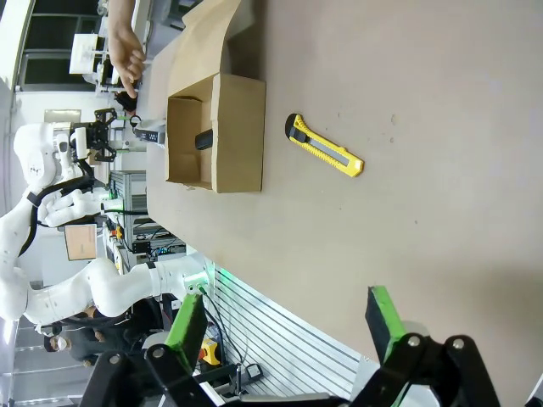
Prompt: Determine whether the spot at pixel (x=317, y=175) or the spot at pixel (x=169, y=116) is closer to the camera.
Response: The spot at pixel (x=317, y=175) is nearer the lens.

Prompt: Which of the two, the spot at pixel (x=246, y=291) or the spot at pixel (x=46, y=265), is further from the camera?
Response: Looks like the spot at pixel (x=46, y=265).

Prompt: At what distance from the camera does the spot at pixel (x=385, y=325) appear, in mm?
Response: About 108mm from the camera.

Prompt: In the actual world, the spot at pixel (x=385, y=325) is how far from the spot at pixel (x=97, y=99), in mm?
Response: Looks like 6174mm.

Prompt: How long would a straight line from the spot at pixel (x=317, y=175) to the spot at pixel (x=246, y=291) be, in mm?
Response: Best guess: 535mm.

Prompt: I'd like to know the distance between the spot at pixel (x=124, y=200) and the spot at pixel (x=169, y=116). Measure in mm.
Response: Around 1844mm.

